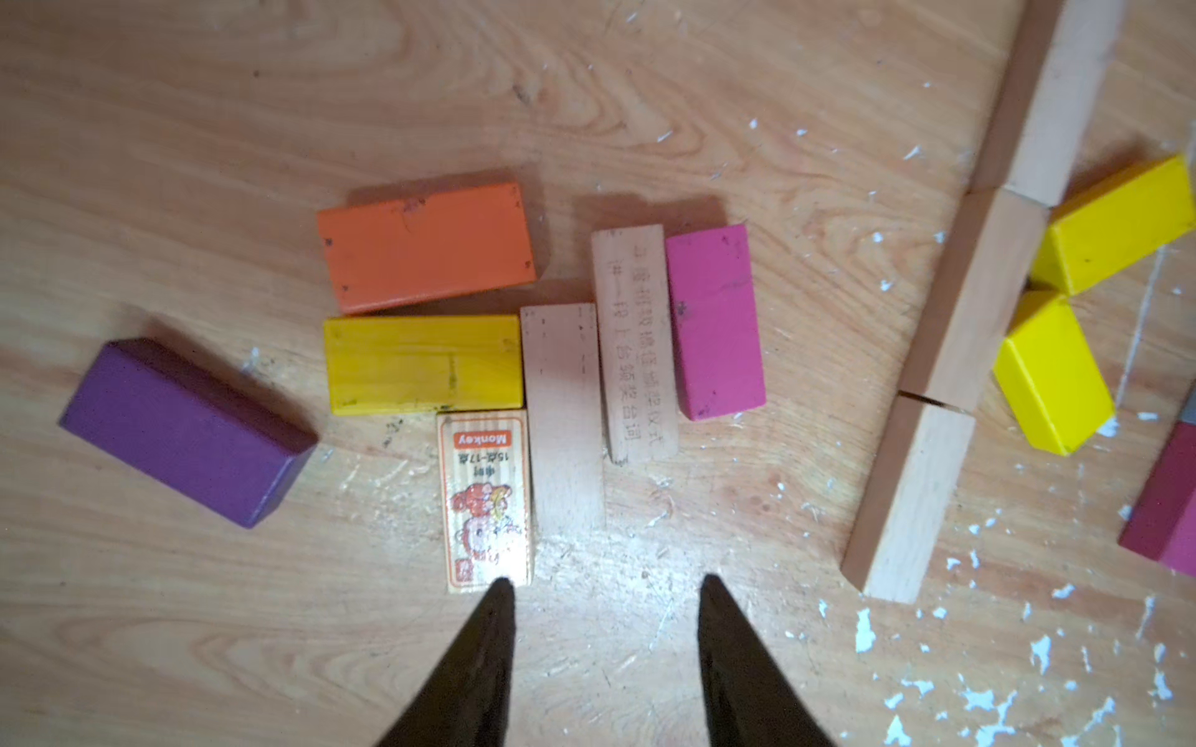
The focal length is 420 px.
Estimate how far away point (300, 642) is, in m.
0.153
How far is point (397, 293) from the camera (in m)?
0.129
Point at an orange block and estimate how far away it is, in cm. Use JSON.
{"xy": [446, 244], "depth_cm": 12.9}
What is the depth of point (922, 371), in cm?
16.3
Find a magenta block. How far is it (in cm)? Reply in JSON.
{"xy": [716, 328], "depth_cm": 14.4}
